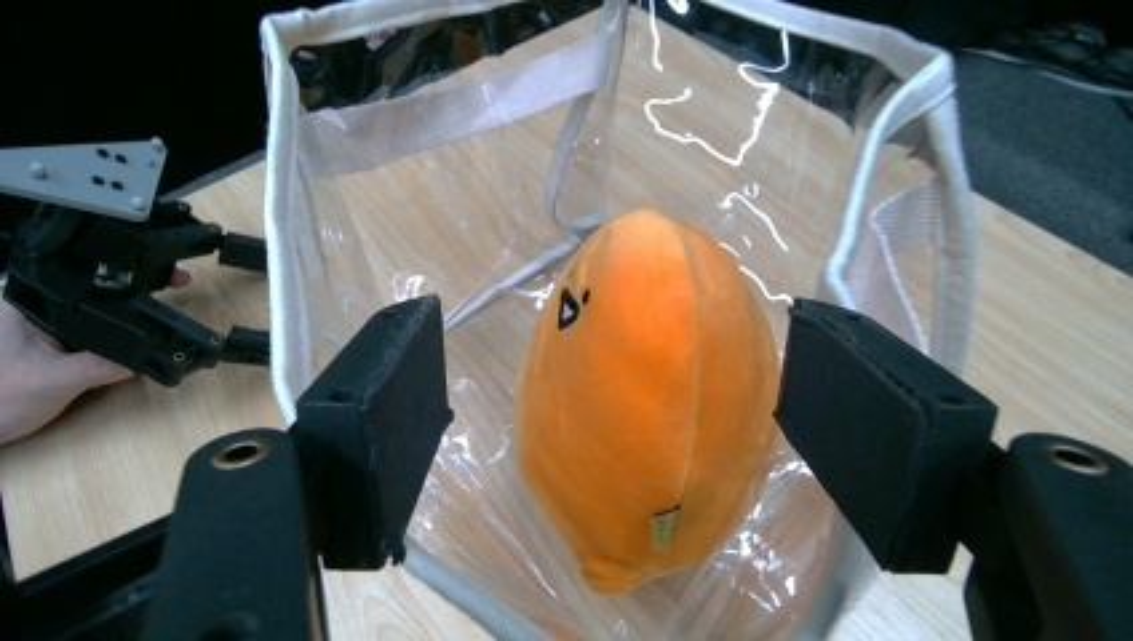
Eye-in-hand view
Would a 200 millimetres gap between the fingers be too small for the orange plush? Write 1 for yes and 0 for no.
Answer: 0
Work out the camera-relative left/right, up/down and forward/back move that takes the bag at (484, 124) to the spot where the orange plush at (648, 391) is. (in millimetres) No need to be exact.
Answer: 66 to the right, 120 down, 99 back
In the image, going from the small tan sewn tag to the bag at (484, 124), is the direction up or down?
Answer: up
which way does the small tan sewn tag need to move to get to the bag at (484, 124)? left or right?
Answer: left
